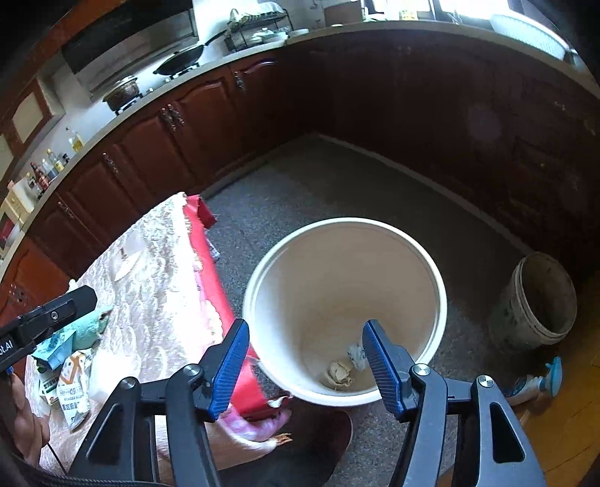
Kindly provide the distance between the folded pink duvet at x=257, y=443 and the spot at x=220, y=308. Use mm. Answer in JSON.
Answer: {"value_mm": null}
depth of the spot at x=250, y=235
Use mm. Answer in JSON.
Answer: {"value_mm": 1084}
